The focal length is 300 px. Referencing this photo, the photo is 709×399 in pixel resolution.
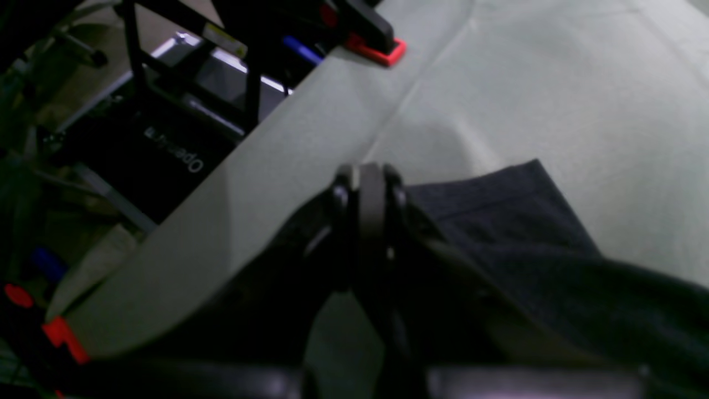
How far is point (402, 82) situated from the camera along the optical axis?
275 millimetres

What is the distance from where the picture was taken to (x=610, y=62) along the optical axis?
263 millimetres

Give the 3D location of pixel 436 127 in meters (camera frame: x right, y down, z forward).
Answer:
(0.062, -0.061, 0.247)

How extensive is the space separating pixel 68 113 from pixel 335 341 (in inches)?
72.66

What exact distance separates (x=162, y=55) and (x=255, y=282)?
1.177 m

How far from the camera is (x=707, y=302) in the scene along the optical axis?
0.152m

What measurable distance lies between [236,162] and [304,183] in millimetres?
63

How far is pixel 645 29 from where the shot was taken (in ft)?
0.911

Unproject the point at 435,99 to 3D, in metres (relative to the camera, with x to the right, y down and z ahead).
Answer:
(0.065, -0.090, 0.261)

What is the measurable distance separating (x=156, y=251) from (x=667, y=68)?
443 mm

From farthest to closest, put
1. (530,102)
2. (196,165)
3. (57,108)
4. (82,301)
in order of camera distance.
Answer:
(57,108) → (196,165) → (530,102) → (82,301)

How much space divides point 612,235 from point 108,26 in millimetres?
2379

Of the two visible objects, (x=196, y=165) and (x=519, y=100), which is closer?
(x=519, y=100)

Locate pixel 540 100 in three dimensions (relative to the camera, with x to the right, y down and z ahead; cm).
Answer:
(15.1, -8.6, 25.1)

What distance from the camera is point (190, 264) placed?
21.2 cm

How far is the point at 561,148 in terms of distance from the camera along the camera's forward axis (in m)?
0.228

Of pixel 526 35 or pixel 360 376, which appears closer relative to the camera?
pixel 360 376

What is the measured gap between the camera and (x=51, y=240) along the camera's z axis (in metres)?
1.089

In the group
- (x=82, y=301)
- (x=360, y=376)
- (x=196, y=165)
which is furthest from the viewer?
(x=196, y=165)

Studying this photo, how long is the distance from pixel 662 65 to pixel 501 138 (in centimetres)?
16.7

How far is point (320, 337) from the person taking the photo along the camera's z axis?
183 millimetres

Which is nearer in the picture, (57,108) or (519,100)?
(519,100)

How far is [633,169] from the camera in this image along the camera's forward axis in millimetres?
215
